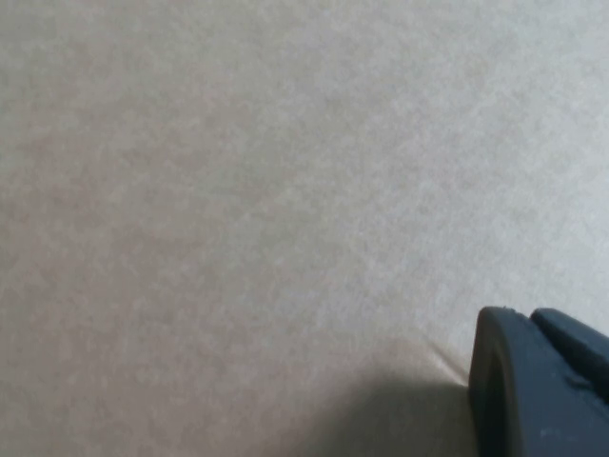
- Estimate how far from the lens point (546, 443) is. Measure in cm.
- Around 7.3 cm.
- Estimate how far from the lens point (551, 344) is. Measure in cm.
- Around 10.2 cm.
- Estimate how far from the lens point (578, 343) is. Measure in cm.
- Around 10.0 cm.
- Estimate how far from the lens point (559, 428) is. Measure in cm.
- Around 7.6 cm.
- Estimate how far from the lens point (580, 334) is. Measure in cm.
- Around 10.5 cm.
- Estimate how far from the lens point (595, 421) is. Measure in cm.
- Around 7.8 cm.
